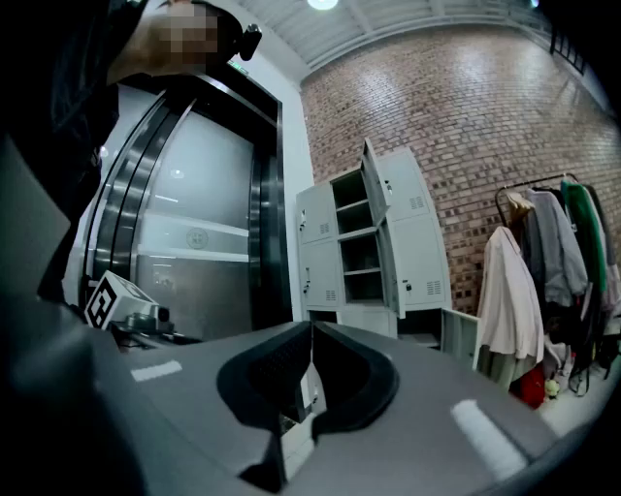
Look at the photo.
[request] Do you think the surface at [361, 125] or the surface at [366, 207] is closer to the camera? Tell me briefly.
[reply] The surface at [366, 207] is nearer the lens.
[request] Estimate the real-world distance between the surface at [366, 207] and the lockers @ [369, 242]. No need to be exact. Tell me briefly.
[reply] roughly 261 mm
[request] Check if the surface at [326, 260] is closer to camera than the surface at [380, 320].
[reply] no
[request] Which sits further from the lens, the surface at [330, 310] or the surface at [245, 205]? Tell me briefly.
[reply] The surface at [245, 205], I'd say.
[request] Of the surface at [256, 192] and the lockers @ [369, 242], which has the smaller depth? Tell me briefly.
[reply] It looks like the lockers @ [369, 242] is nearer.
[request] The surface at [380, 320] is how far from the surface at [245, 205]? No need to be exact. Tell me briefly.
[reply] The distance is about 1277 mm.
